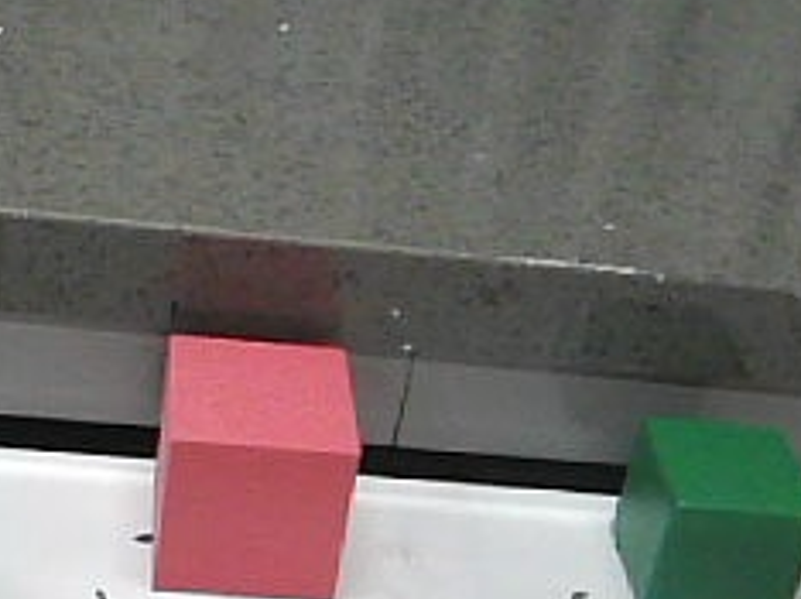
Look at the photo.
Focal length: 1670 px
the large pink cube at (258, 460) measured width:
0.060 m
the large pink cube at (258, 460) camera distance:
0.513 m
